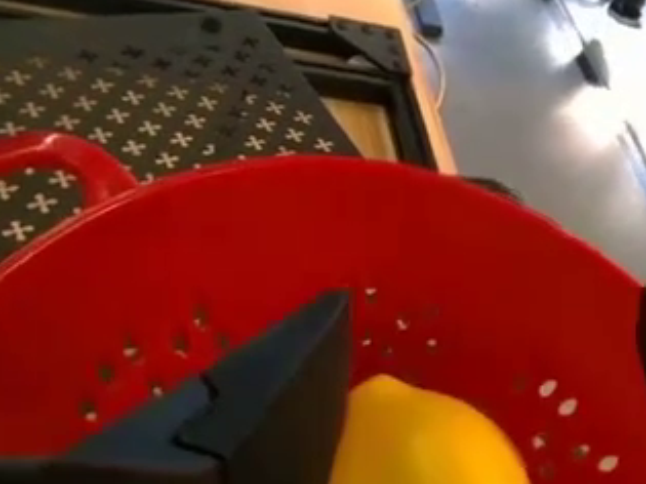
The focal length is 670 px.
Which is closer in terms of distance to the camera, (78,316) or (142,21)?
(78,316)

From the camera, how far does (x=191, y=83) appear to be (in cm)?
25.9

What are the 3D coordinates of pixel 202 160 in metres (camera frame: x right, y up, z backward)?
(-0.040, 0.028, -0.236)

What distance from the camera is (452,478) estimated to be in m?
0.125

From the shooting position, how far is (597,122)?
7.022 feet

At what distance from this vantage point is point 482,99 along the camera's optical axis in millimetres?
2054

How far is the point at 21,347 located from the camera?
0.118 metres

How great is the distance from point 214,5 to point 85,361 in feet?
1.470

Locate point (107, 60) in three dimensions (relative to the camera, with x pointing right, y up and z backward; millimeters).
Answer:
(-77, 67, -257)

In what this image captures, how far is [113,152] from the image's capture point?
9.04 inches

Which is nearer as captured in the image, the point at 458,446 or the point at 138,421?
the point at 138,421

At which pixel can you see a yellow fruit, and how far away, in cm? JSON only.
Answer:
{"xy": [427, 474], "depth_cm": 12.6}

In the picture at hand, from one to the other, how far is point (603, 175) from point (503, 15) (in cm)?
86.7

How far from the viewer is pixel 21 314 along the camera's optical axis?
116mm

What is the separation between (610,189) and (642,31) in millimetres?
1246

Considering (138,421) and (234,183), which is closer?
(138,421)

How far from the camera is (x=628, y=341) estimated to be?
137 millimetres
